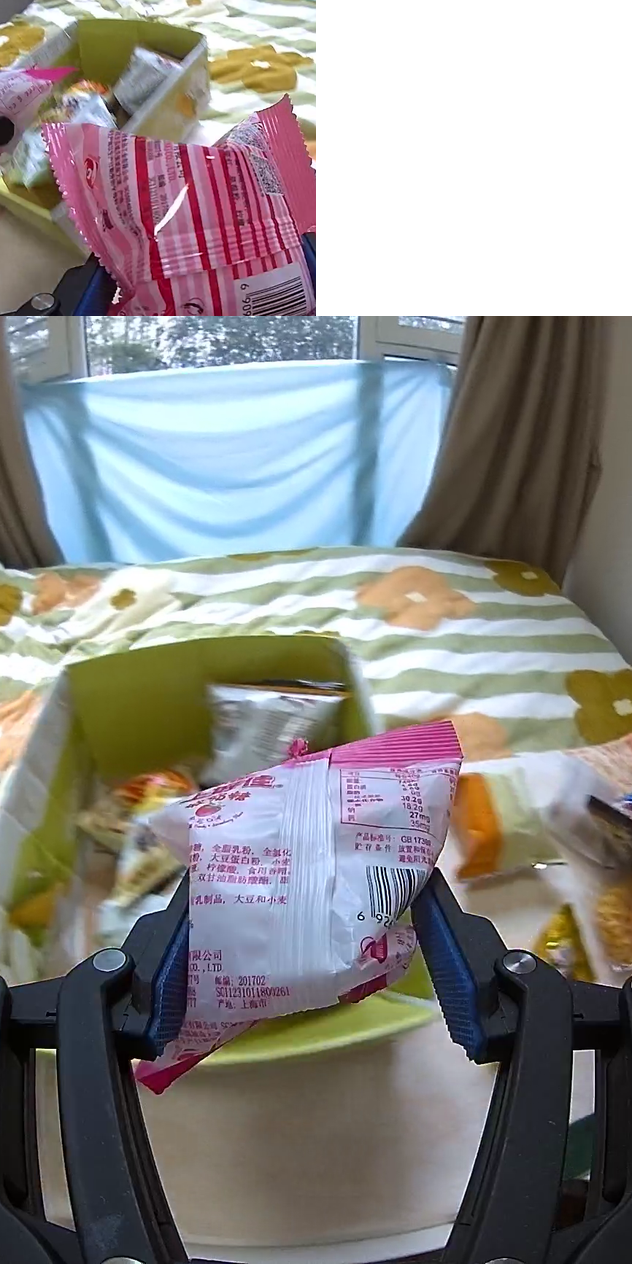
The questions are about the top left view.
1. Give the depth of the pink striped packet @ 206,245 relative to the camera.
About 84 mm.
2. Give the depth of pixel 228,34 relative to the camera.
About 958 mm.
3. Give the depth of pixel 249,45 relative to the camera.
About 901 mm.
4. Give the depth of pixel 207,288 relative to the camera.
About 80 mm.
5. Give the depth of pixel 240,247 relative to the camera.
About 84 mm.
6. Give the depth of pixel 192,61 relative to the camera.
About 361 mm.
